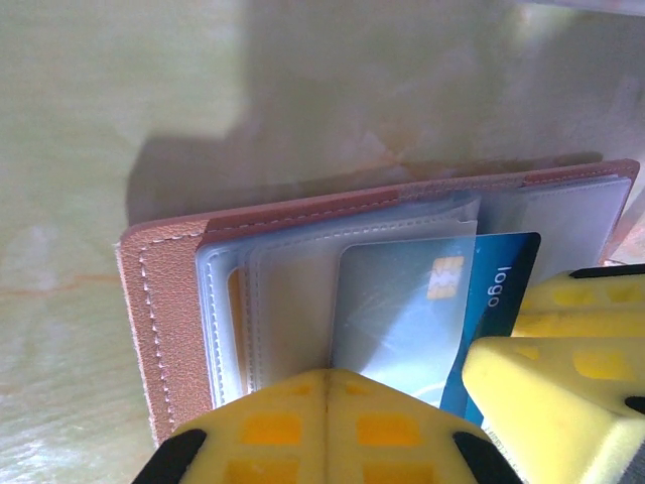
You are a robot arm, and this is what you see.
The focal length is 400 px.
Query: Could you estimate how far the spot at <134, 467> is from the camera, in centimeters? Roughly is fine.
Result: About 9 cm.
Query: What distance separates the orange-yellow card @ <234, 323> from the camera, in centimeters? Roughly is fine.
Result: The camera is 8 cm from the orange-yellow card @ <234, 323>.
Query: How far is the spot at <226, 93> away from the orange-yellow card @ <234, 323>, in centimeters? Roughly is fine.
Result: Straight line: 4 cm.
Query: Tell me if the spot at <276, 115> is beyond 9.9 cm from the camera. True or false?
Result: false
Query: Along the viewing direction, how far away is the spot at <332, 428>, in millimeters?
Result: It's about 65 mm away.
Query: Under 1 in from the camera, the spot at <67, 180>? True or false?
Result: false
